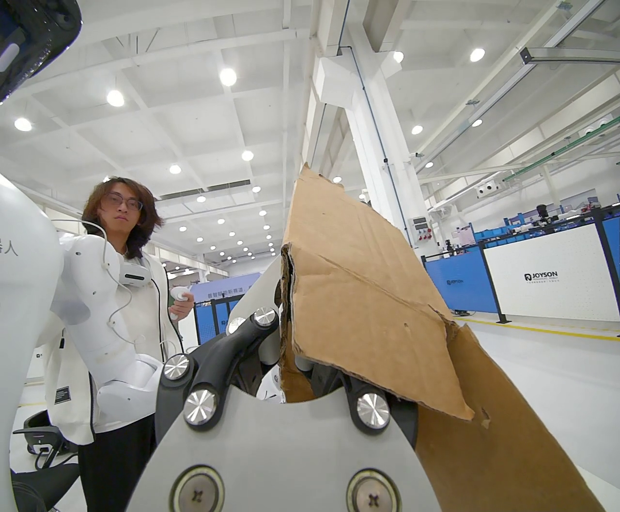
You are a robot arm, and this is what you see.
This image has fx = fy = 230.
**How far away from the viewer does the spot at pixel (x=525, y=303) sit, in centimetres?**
253.3 cm

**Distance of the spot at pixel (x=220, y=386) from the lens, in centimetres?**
6.5 cm

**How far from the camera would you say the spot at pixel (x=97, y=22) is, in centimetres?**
208.7 cm

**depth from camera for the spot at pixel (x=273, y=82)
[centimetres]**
369.8 cm

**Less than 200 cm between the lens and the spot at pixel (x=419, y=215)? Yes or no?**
no

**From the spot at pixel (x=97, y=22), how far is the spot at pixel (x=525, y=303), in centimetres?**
554.2 cm

